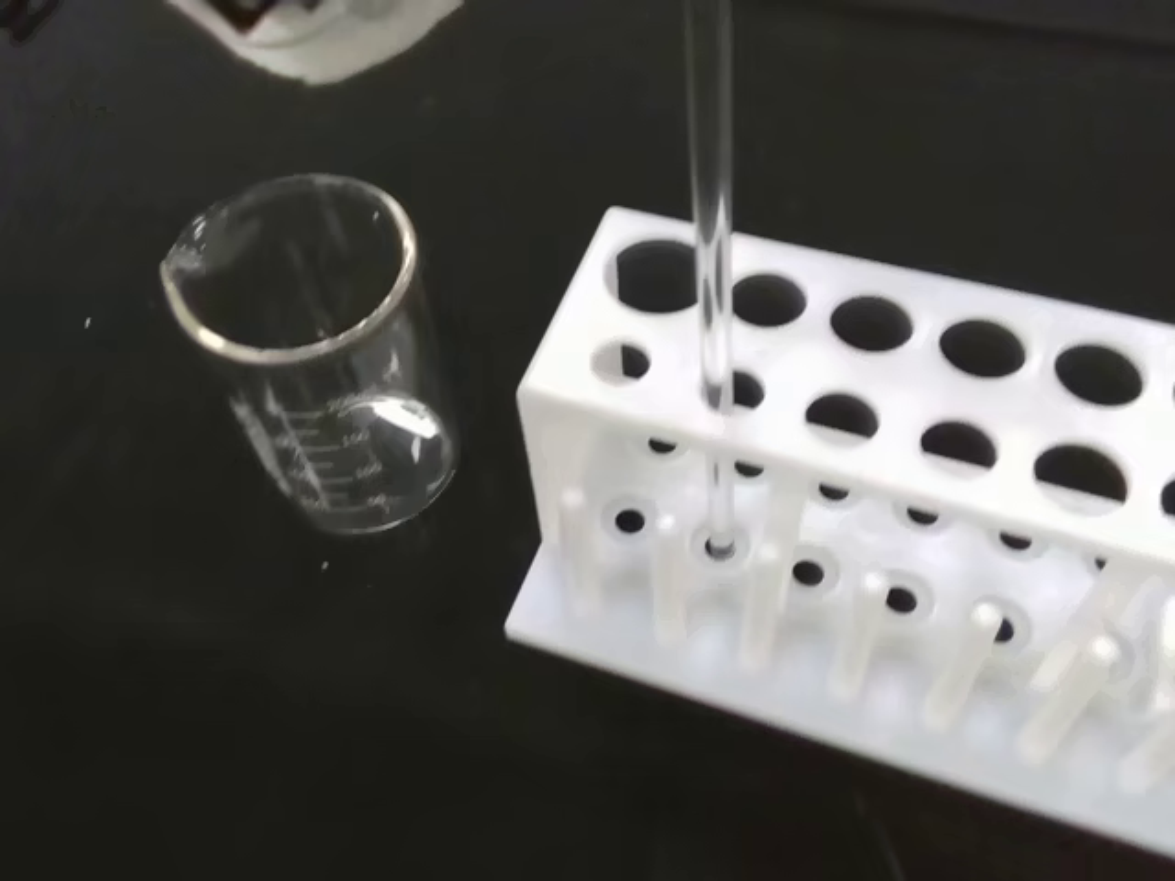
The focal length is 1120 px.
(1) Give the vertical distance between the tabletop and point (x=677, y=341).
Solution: 8.8 cm.
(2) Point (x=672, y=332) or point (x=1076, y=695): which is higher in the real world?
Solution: Point (x=672, y=332).
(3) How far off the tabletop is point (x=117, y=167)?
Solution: 0.0 cm.
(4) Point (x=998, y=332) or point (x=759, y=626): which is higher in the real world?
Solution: Point (x=998, y=332).
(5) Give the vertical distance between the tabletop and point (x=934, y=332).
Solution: 8.8 cm.
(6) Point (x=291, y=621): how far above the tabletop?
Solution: 0.0 cm.
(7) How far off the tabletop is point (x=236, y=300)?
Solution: 7.2 cm.
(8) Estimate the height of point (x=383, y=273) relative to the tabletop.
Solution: 7.2 cm.
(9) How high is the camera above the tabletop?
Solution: 32.0 cm.
